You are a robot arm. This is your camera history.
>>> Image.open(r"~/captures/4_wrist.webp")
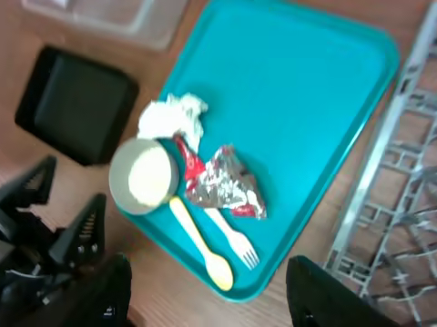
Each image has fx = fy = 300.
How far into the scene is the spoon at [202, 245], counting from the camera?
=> 44.3 cm.
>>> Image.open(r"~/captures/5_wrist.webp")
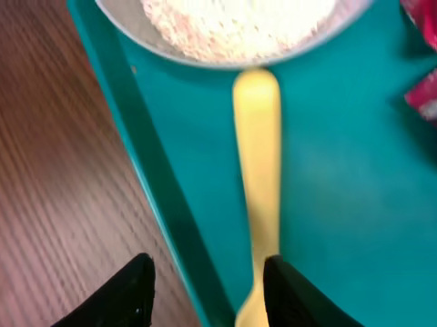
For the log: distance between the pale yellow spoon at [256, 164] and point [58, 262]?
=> 12.7 cm.
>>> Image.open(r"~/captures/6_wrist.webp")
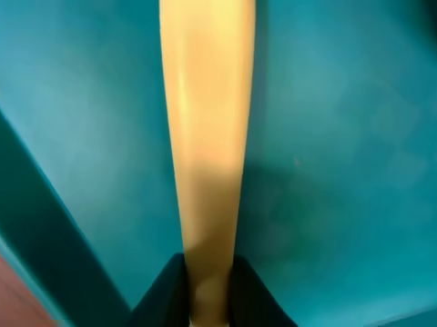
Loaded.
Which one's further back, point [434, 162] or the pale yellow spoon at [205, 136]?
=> Point [434, 162].
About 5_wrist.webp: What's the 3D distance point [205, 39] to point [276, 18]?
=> 3.4 cm.
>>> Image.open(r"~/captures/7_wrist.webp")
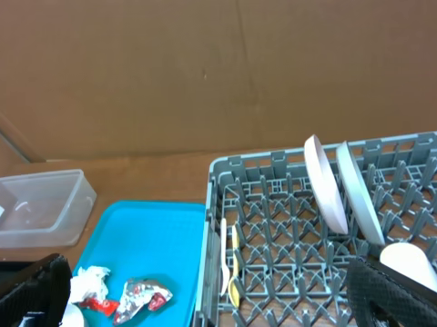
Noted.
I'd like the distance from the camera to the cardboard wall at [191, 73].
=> 66.5 cm.
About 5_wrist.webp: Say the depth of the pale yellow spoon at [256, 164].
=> 14.2 cm.
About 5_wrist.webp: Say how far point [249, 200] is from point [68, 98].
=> 11.5 cm.
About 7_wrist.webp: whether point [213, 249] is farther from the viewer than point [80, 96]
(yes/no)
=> No.
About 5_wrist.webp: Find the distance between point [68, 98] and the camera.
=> 16.2 cm.
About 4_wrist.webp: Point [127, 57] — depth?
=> 56.6 cm.
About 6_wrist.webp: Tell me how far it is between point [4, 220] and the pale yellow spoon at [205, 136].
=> 6.1 cm.
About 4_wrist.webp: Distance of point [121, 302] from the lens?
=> 8.8 cm.
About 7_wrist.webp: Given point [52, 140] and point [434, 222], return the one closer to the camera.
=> Point [434, 222].
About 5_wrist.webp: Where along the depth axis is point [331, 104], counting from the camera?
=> 14.8 cm.
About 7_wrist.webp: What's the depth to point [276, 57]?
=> 60.2 cm.
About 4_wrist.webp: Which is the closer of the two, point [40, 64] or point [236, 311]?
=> Point [236, 311].
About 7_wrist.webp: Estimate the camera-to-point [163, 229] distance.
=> 69.7 cm.
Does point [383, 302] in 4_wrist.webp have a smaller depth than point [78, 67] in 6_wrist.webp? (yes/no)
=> No.
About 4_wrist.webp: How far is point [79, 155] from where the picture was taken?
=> 57.9 cm.
